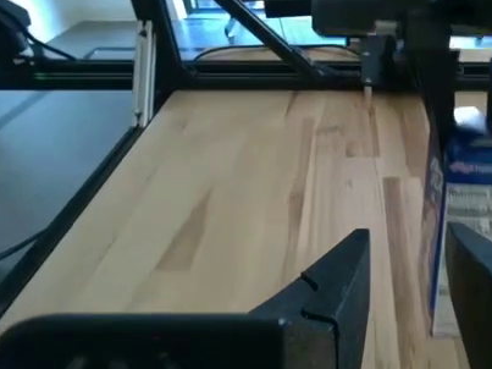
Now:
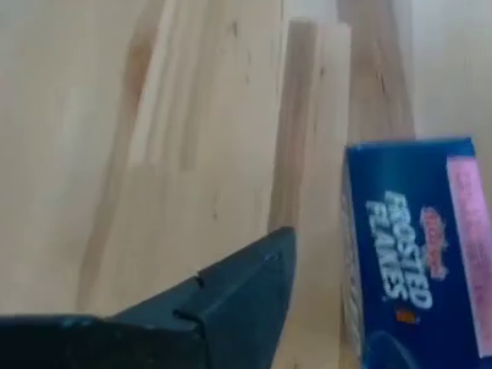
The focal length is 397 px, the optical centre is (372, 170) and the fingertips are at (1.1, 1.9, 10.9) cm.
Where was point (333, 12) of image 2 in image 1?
[407, 172]
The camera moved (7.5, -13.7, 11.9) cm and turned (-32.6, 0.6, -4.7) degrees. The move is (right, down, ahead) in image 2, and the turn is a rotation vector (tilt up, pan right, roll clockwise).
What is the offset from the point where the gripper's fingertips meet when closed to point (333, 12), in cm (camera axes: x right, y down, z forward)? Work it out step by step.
Match in image 1: (407, 172)
Lens distortion: small
With the camera's turn undone = (407, 172) rotated by (32.6, -0.6, 4.7) degrees = (419, -77)
Parallax in y = -77 - 12 = -89 px
Pixels from centre = -77 - 170 = -247 px
Depth = (focal length * move down - pixels from centre * move ahead) / parallax = (397 * (-13.7) - (-247) * 11.9) / (-89) = (-5438.9 - (-2939.3)) / (-89) = -2499.6 / (-89) = 28.1 cm
Right of the camera = (x - centre x) * depth / focal length = (333 - 372) * 28.1 / 397 = -2.8 cm
Down from the camera = (y - centre y) * depth / focal length = (12 - 170) * 28.1 / 397 = -11.2 cm
From the fingertips = (right, down, depth) - fingertips = (-2.8, -11.2, 28.1) - (1.1, 1.9, 10.9) = (-3.9, -13.1, 17.2) cm
If I closed now, would that point be between the fingertips? no
